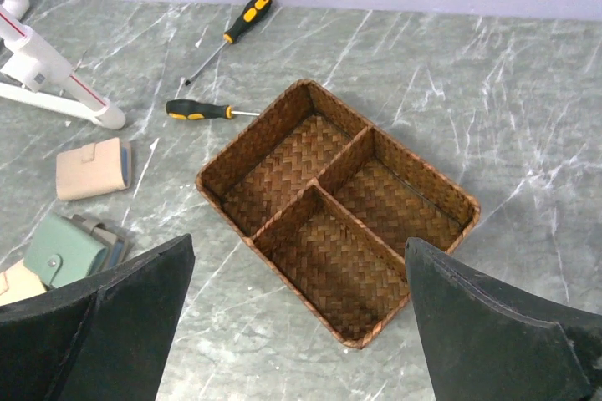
fingertip distance (the sage-green card holder near 66,254) ... 44.0 centimetres
lateral correction for the woven basket near 325,184 ... right
fingertip approach offset of the woven basket near 325,184 ... 20.4 centimetres
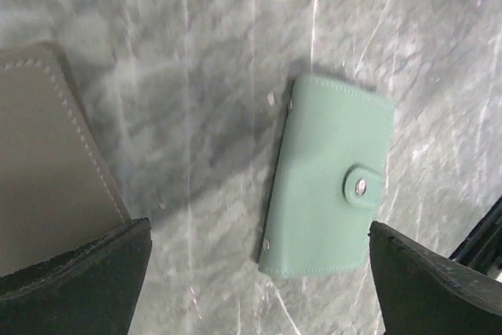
fingertip distance (the sage-green card holder near 338,123) ... 8.2 centimetres
lateral correction for the tan wallet near 10,198 ... left
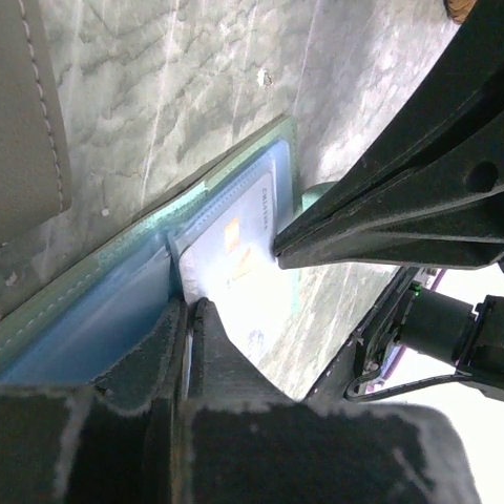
fingertip distance (the pale whitish credit card near 232,273) ... 2.0 centimetres
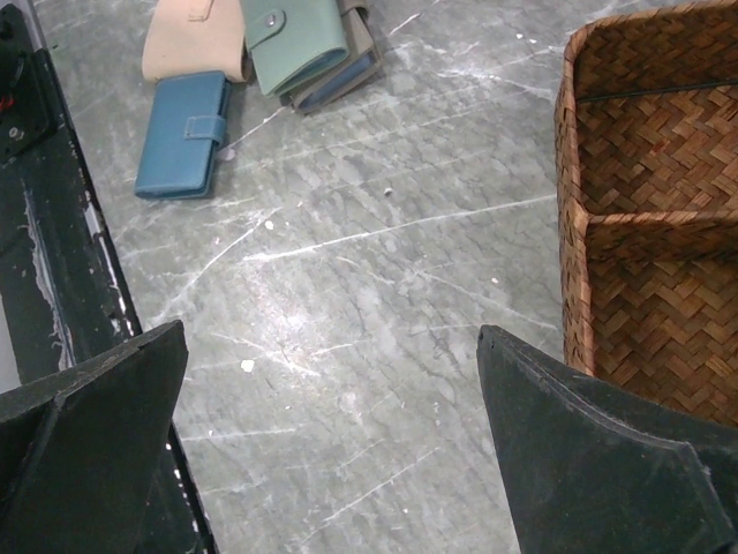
fingertip distance (the card holder near 186,124) ... 32.0 centimetres
